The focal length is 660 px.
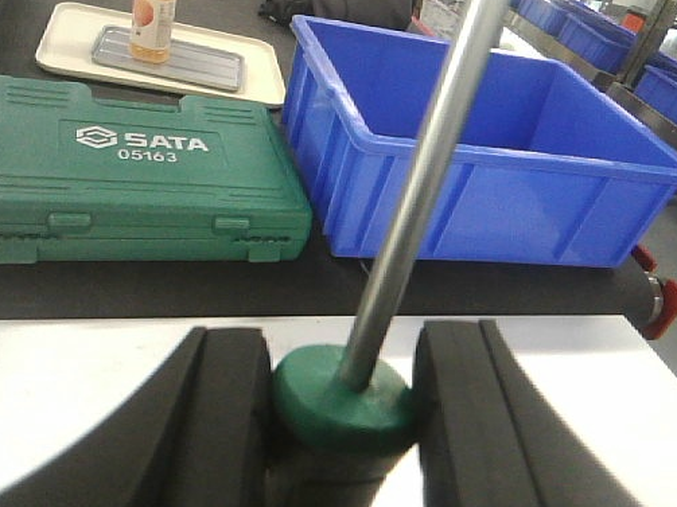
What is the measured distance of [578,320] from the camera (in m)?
0.900

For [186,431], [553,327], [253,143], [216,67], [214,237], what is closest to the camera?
[186,431]

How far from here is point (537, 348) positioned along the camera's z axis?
83.1cm

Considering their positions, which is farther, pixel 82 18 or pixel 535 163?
pixel 82 18

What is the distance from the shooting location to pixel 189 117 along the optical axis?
31.95 inches

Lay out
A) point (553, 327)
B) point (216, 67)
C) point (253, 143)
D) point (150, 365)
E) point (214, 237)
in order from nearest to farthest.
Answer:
point (150, 365) < point (214, 237) < point (253, 143) < point (553, 327) < point (216, 67)

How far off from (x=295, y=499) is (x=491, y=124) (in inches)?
42.25

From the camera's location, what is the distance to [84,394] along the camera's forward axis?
61.1 centimetres

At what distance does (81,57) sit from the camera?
3.297 ft

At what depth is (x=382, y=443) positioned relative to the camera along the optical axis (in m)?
0.102

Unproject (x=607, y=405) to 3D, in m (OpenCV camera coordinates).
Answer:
(0.310, 0.174, 0.787)

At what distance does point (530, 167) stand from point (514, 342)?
217 mm

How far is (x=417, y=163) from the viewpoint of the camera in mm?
107

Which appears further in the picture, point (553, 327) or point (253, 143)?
point (553, 327)

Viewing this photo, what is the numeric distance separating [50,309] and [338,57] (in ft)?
1.777

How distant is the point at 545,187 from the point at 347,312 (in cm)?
28.1

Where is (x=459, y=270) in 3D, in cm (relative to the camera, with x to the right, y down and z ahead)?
(15.4, 2.2, 85.4)

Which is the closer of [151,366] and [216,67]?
[151,366]

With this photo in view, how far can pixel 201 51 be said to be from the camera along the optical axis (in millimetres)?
1133

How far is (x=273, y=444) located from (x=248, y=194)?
626 mm

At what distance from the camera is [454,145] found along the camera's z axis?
10.4 centimetres

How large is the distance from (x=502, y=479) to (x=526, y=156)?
708 millimetres

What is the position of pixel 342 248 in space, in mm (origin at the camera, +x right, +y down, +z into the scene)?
(5, -6, 785)
